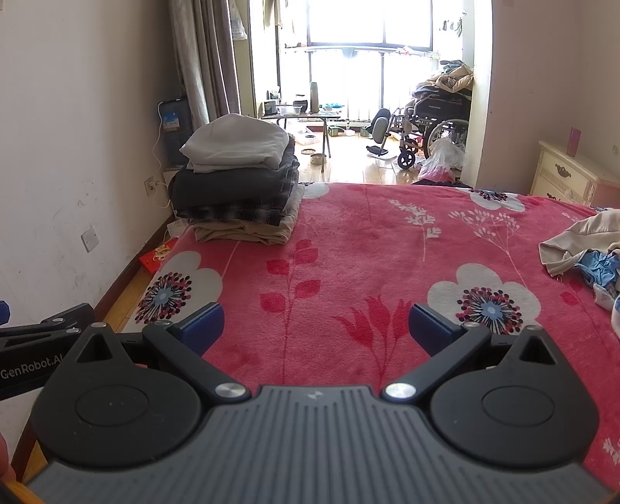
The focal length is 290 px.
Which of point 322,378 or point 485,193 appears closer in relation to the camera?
point 322,378

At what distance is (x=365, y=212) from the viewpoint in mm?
710

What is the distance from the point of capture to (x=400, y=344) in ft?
1.30

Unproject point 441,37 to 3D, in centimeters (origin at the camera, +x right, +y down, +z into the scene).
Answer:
(142.6, -229.8, 246.6)

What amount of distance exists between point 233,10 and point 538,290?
2.14 meters

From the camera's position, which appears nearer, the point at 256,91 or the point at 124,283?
the point at 124,283

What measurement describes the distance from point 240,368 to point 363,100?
135.10 inches

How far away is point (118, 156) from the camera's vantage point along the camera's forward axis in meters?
1.10

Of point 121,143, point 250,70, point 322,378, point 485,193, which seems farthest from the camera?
point 250,70

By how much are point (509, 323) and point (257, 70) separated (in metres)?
2.14

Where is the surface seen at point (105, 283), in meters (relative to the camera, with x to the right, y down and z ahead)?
(-0.947, 0.195, 1.048)

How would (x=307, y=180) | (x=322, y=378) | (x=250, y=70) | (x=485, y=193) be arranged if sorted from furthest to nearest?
(x=307, y=180), (x=250, y=70), (x=485, y=193), (x=322, y=378)

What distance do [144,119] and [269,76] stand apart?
4.290 ft

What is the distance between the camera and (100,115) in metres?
0.93

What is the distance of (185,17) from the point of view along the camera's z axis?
1117 mm

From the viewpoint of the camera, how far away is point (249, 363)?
37.6cm

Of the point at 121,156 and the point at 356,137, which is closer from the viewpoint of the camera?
the point at 121,156

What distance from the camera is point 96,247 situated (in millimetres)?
1000

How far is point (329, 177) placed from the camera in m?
2.30

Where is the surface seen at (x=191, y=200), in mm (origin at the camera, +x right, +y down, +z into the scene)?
(-267, -86, 582)

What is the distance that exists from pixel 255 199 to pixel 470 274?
459 mm

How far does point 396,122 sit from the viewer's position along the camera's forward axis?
231.6 cm

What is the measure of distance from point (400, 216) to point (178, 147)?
51.07 inches
